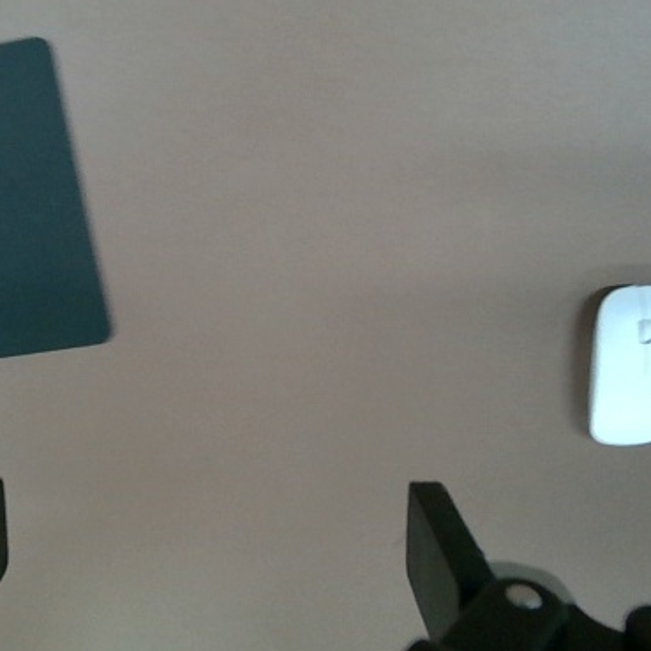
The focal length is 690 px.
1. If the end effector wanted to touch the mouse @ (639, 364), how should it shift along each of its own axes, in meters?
right by 0.261 m, down by 0.029 m, forward by 0.272 m
